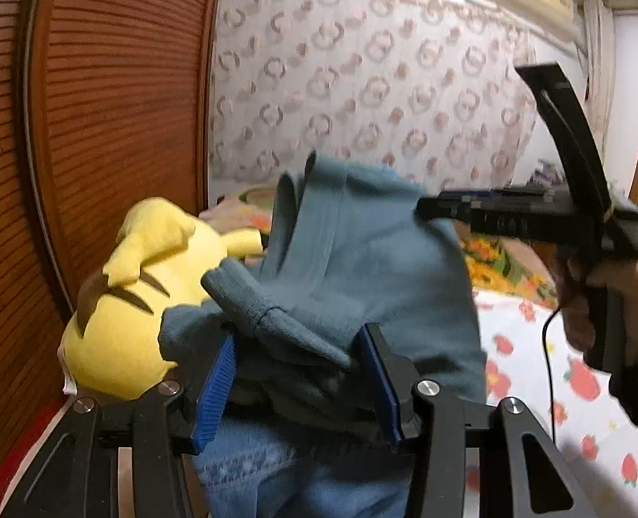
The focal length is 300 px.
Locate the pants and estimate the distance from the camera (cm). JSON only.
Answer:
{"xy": [369, 272], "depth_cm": 17.6}

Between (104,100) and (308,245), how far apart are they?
1.835 ft

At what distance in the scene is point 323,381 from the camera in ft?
0.363

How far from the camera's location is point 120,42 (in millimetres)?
391

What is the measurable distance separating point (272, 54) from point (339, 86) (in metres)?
0.470

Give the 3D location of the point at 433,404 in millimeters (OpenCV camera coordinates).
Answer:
(31, 39, 70)

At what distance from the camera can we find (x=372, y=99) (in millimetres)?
1669

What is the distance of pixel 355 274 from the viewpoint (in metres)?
0.177

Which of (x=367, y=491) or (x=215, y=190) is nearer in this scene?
(x=367, y=491)

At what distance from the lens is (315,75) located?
5.292 feet

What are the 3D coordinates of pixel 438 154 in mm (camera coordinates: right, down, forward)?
(793, -687, 1794)

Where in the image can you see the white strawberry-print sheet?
(598, 418)

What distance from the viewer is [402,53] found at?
1.495 metres

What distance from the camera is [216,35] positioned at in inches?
57.86

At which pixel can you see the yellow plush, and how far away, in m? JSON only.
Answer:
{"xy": [136, 301], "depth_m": 0.344}

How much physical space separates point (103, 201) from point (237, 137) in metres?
1.502

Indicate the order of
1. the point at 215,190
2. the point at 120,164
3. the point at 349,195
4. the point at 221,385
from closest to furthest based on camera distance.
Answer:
the point at 221,385 < the point at 349,195 < the point at 120,164 < the point at 215,190

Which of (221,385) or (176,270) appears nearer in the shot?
(221,385)

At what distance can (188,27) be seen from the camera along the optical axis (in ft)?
2.027

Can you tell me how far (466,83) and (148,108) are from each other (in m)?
1.832
